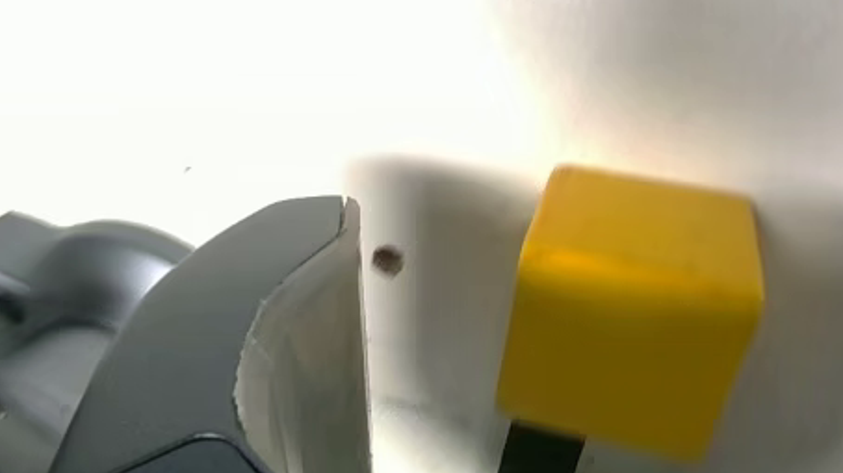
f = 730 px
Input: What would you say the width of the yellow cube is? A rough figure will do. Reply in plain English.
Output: Best guess: 4 centimeters.
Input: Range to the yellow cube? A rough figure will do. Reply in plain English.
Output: Maybe 12 centimeters.
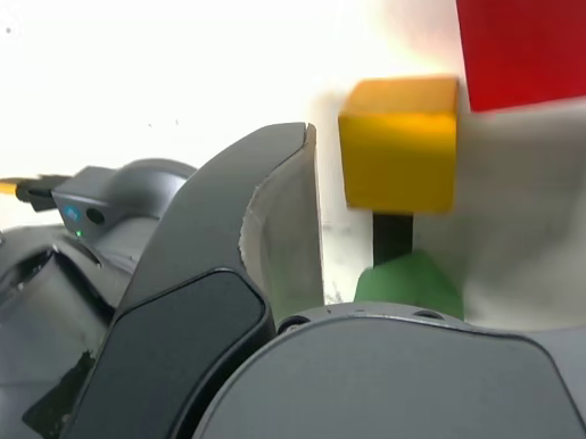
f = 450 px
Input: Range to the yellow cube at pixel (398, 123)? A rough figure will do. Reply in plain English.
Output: Maybe 15 centimeters.
